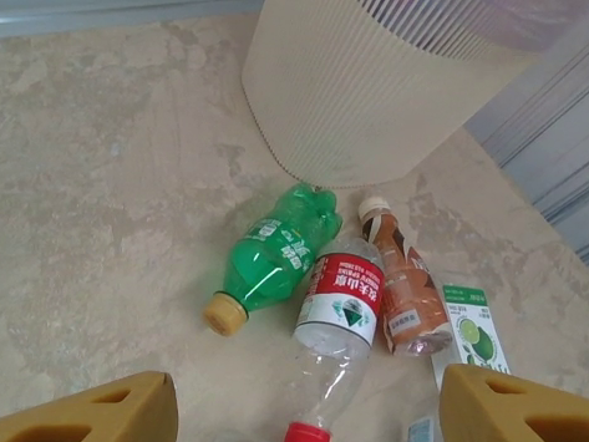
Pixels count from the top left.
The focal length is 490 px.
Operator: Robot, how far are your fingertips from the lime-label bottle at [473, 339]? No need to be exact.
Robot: 15in
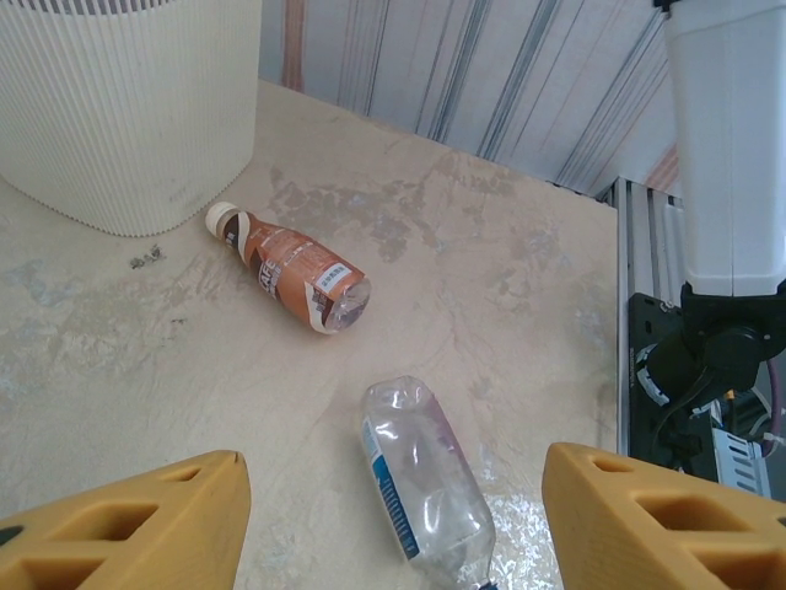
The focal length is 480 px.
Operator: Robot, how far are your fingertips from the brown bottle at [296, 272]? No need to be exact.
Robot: 11in
